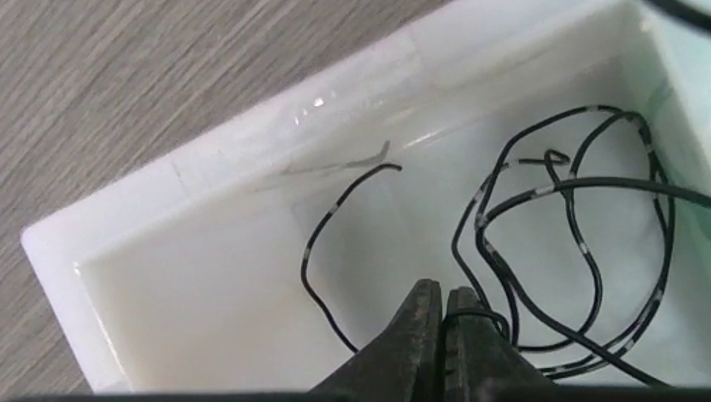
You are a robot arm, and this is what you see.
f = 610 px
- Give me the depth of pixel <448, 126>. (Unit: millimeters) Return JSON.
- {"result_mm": 162}
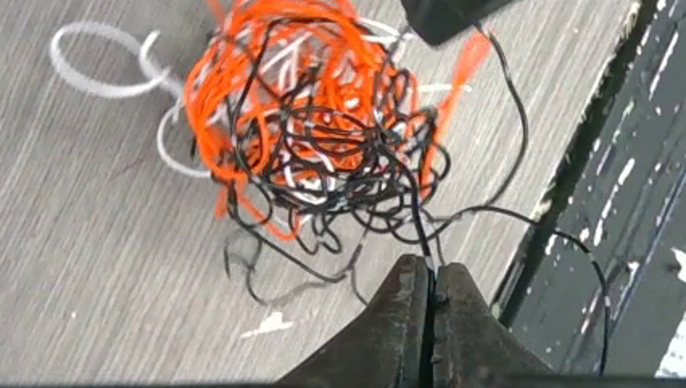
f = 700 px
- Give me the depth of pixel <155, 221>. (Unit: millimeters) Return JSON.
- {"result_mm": 311}
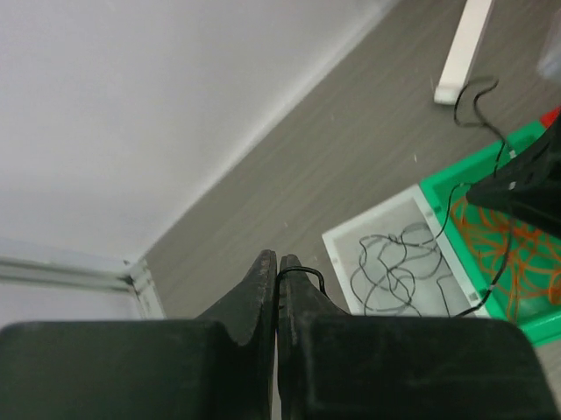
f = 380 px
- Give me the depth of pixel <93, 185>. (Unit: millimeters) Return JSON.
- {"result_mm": 567}
